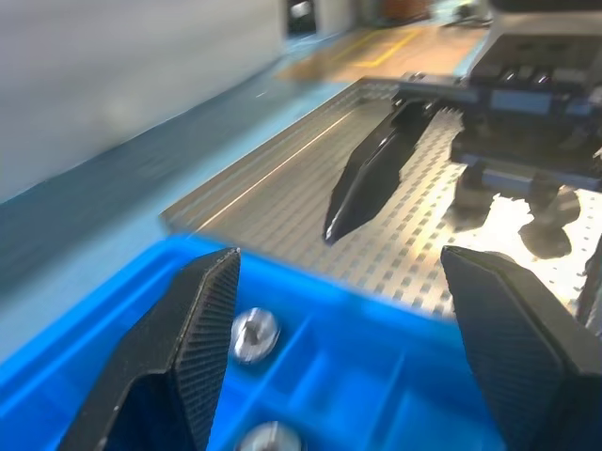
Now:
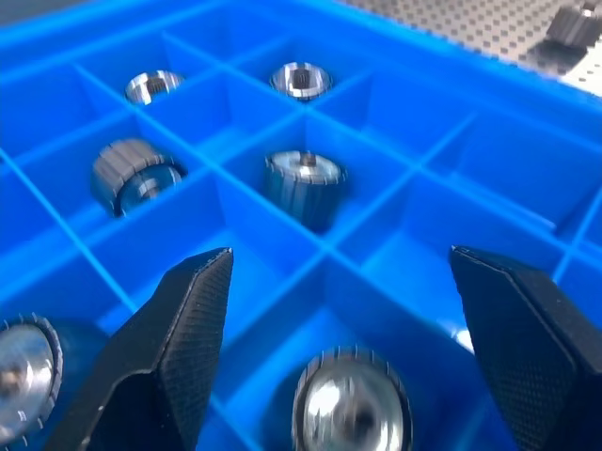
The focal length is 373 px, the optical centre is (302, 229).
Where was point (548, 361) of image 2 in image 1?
on the gripper
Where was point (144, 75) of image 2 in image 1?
hidden
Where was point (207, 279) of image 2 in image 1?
on the gripper
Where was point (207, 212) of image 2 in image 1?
out of view
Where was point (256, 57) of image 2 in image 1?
hidden
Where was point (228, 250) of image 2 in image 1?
on the gripper
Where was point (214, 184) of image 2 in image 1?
out of view
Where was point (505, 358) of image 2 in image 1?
on the gripper
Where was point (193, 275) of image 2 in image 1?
on the gripper
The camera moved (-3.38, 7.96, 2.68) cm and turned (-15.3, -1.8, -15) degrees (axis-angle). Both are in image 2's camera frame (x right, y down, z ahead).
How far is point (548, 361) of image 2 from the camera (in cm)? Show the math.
Same point in image 1: it moves with the camera, so can't triangulate
Estimated depth ≈ 6.3 cm
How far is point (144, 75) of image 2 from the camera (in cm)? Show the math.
Same point in image 1: hidden, so can't triangulate
Estimated depth ≈ 19.0 cm
